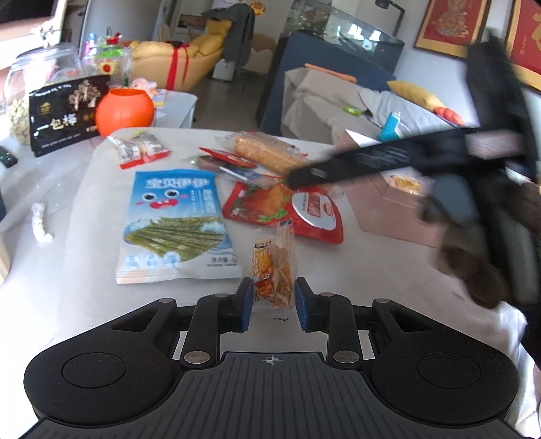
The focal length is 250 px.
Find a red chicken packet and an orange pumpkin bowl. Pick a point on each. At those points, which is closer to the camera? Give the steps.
Red chicken packet: at (314, 215), depth ≈ 25.7 cm
Orange pumpkin bowl: at (124, 107), depth ≈ 45.0 cm
Comparison: 25.7 < 45.0
Answer: red chicken packet
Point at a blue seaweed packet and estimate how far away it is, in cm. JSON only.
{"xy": [175, 235], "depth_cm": 18.3}
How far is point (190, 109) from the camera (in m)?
0.889
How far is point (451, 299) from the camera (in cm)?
24.2
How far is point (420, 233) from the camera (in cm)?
30.2
